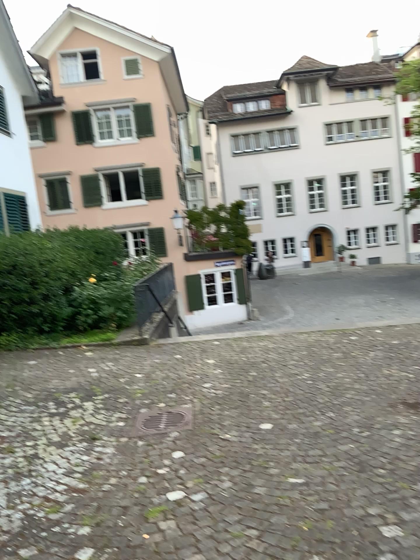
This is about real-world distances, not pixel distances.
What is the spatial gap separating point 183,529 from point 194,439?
130cm

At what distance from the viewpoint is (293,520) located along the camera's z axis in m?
2.66

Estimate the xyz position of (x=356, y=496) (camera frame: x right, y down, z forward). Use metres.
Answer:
(0.89, 1.33, 2.84)

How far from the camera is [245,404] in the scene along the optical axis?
184 inches

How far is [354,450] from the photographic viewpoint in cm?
347

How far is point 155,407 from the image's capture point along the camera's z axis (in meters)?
4.93

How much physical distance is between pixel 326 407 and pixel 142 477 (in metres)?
1.90

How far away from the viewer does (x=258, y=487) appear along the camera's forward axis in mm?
3064

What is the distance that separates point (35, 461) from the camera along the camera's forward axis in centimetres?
380

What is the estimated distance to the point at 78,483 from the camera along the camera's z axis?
3.37 m

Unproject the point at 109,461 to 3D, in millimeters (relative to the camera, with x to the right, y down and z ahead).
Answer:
(-809, 1460, 3705)

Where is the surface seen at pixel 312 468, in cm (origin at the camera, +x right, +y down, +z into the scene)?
(71, 133, 325)

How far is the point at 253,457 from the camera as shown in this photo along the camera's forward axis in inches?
139

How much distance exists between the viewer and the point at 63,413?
494 cm
